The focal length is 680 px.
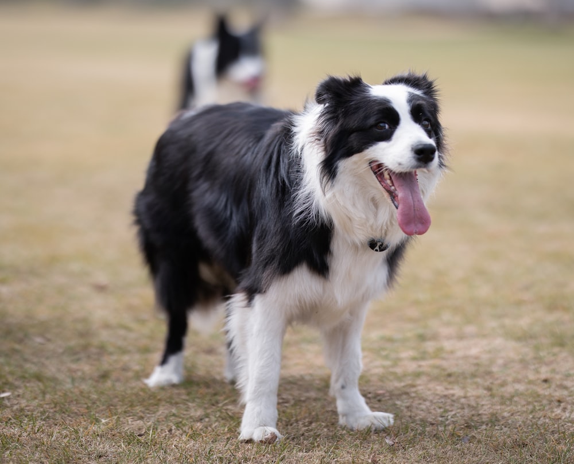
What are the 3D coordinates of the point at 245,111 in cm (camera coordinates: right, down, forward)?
(-26, -75, 426)

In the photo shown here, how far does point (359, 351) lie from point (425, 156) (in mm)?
1285

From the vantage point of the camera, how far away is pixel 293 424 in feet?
12.5

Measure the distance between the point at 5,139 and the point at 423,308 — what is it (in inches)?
410

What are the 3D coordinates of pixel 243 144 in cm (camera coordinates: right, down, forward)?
(-26, -51, 397)

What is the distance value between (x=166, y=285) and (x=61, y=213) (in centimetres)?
484

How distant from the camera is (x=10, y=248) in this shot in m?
7.10

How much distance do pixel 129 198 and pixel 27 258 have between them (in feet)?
10.1

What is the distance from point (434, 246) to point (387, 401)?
3705 mm

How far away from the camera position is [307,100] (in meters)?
3.79

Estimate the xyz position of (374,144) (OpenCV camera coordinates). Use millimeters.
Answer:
(416, -414, 3244)

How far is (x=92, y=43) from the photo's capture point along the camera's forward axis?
117 feet

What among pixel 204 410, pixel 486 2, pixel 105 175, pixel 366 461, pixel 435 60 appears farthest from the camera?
pixel 486 2

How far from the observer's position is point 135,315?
570 centimetres

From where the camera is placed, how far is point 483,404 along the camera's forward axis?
13.3ft

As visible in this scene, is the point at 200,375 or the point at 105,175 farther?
the point at 105,175

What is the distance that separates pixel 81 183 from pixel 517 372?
7749mm

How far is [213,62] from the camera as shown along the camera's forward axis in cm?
829

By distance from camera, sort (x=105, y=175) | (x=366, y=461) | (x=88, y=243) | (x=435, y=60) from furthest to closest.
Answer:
1. (x=435, y=60)
2. (x=105, y=175)
3. (x=88, y=243)
4. (x=366, y=461)

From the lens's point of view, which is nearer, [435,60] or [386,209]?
[386,209]

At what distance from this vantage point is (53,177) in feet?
35.0

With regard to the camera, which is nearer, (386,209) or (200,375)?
(386,209)

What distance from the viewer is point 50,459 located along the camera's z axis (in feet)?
10.7
